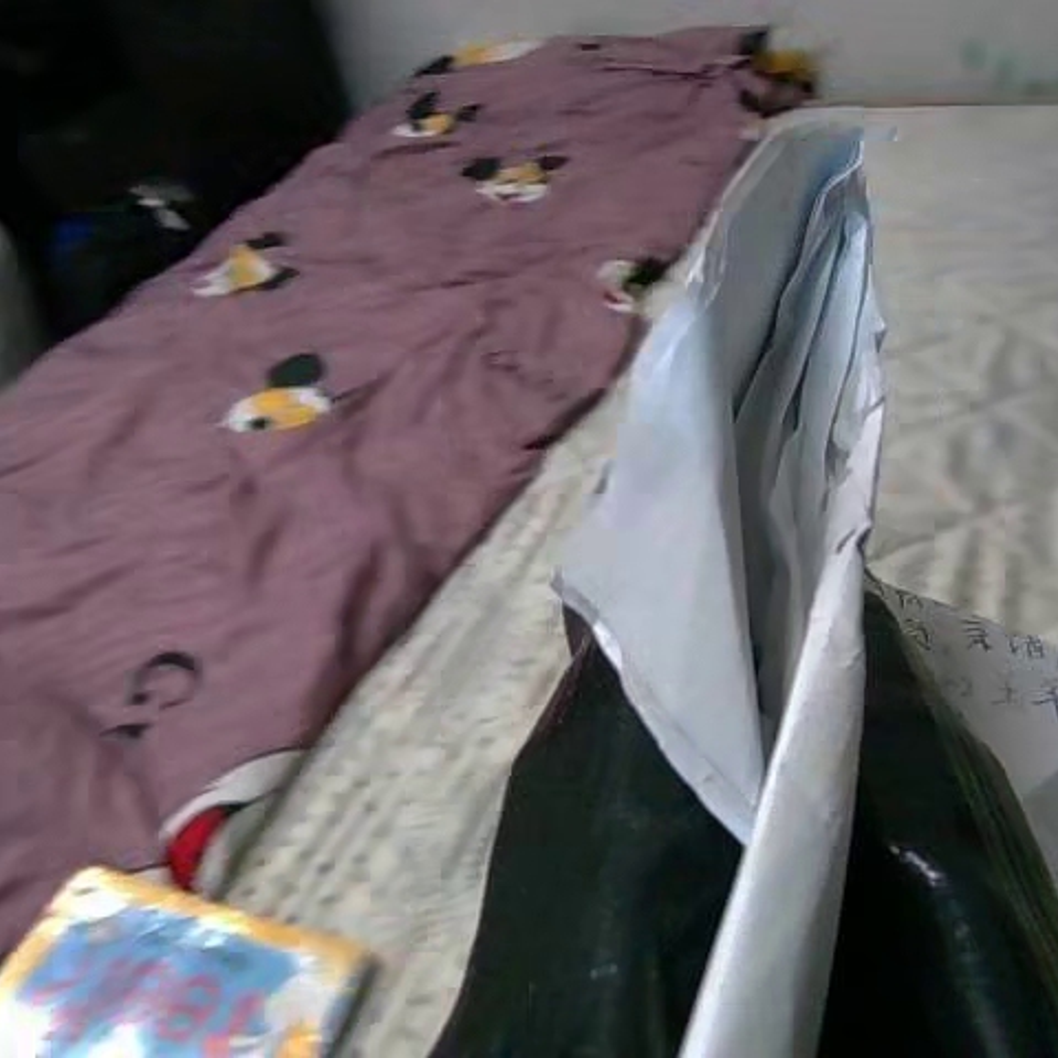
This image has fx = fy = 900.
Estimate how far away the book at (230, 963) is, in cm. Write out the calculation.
Physical span ~ 17.3 cm
Edges: (5, 963), (371, 963)
Span in pixels = 371 - 5 = 366 px
Distance = focal length * physical span / span in pixels = 900 * 17.3 / 366 = 42.5 cm
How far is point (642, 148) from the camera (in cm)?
108.6
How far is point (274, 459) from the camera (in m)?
0.716
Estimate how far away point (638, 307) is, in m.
0.836
